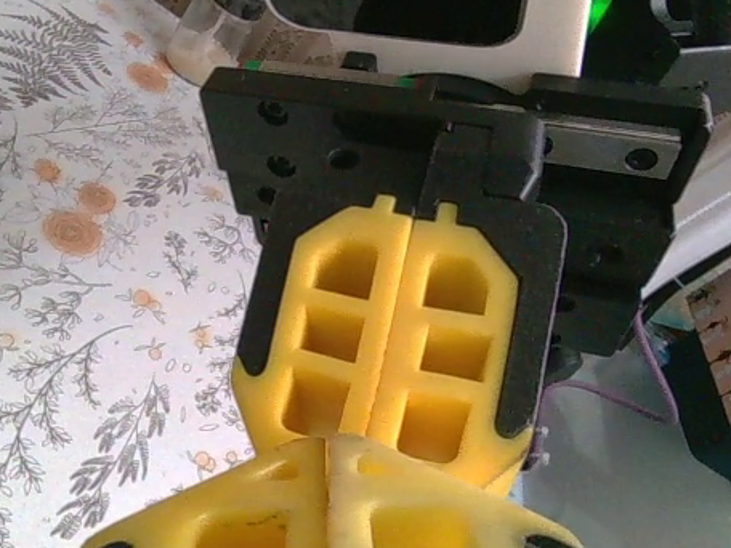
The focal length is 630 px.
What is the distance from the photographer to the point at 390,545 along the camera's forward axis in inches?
2.95

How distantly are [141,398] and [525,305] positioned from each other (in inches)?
12.61

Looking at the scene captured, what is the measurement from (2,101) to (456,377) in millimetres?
458

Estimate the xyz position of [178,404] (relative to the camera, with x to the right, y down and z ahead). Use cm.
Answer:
(-11.7, 8.2, 38.6)

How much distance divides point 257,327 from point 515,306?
1.72 inches

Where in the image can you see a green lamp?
(595,8)

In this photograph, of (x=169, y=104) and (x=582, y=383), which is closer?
(x=169, y=104)

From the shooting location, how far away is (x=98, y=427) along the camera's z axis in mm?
345

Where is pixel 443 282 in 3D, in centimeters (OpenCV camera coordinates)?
(1.4, 0.1, 11.3)

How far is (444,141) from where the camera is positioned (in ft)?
0.384

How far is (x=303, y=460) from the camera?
83 mm

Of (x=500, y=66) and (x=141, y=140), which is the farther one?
(x=141, y=140)

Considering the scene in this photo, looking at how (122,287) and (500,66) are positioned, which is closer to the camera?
(500,66)

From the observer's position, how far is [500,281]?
0.351 feet

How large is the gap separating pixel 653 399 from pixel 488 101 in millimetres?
752

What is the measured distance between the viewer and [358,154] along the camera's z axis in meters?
0.125

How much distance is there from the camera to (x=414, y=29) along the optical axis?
103 millimetres

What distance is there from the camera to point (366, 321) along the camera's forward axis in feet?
0.349
